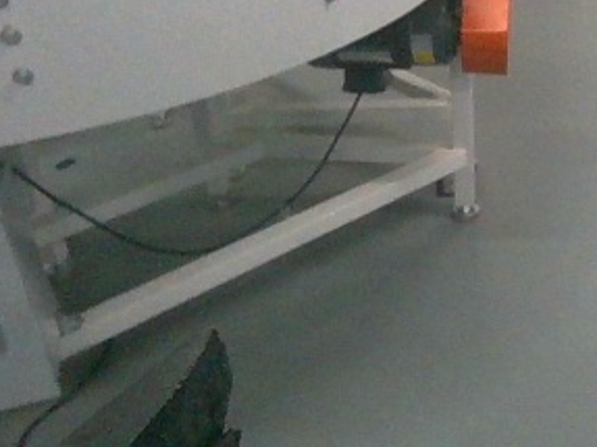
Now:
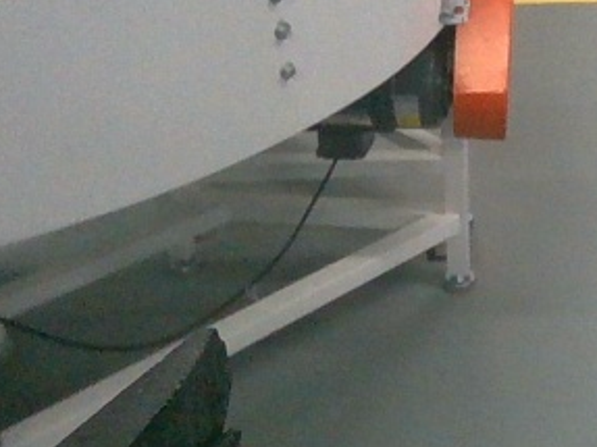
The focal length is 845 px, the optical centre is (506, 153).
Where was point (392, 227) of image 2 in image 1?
[404, 161]
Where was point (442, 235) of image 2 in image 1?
[450, 167]
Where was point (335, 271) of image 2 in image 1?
[359, 194]
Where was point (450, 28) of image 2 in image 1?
out of view
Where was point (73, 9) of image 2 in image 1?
out of view
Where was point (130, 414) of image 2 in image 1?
on the gripper
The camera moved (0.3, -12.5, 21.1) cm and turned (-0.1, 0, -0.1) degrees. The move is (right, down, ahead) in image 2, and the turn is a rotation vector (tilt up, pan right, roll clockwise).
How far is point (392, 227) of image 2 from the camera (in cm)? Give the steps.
Match in image 1: (404, 161)
Lens distortion: small
With the camera's turn undone = (404, 161) rotated by (0.1, 0, 0.1) degrees = (404, 159)
Parallax in y = 159 - 227 = -68 px
Pixels from centre = 159 - 153 = 6 px
Depth = (focal length * move down - pixels from centre * move ahead) / parallax = (845 * (-12.5) - 6 * 21.1) / (-68) = (-10562.5 - 126.6) / (-68) = -10689.1 / (-68) = 157.2 cm
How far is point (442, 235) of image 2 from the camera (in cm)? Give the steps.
Match in image 1: (450, 167)
Lens distortion: small
With the camera's turn undone = (450, 167) rotated by (0.1, 0, 0.1) degrees = (450, 165)
Parallax in y = 165 - 235 = -70 px
Pixels from centre = 165 - 153 = 12 px
Depth = (focal length * move down - pixels from centre * move ahead) / parallax = (845 * (-12.5) - 12 * 21.1) / (-70) = (-10562.5 - 253.2) / (-70) = -10815.7 / (-70) = 154.5 cm
